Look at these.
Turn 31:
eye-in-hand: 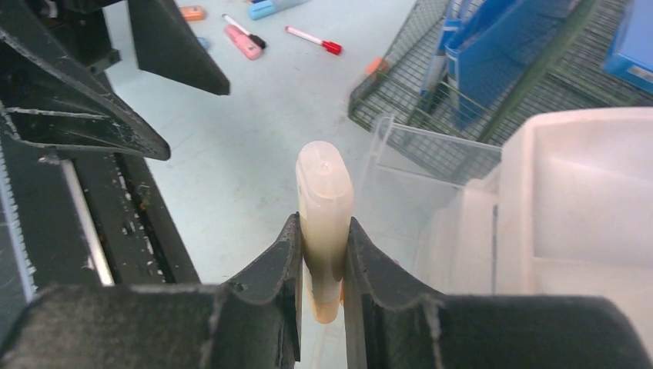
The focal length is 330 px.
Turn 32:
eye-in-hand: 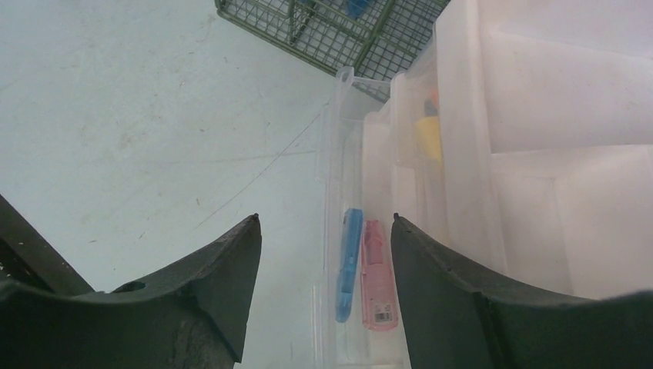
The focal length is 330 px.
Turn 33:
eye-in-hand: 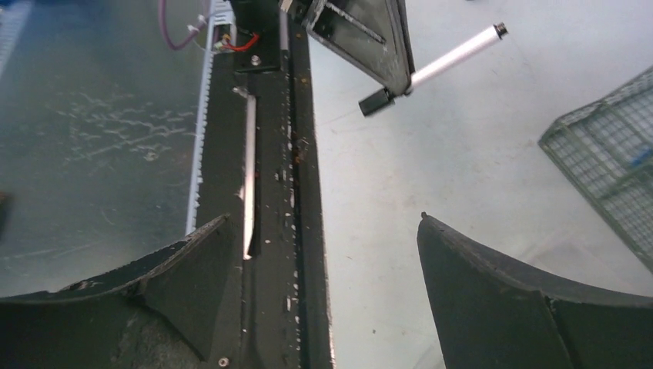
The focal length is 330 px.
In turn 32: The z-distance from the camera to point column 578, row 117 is 18.9 cm.
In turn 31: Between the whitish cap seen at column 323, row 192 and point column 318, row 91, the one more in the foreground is the whitish cap seen at column 323, row 192.
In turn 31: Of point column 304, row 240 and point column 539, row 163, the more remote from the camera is point column 539, row 163.
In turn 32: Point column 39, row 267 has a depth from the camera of 28.5 cm.
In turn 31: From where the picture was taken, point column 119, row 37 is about 52.6 cm away.
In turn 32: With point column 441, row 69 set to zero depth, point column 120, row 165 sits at 14.0 cm.
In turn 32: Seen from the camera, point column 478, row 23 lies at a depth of 16.2 cm.
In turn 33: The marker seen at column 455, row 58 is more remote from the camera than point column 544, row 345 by 14.2 cm.
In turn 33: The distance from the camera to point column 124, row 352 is 6.8 cm.
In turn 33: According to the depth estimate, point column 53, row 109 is 48.6 cm from the camera.
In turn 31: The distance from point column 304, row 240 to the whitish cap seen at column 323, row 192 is 2.6 cm.
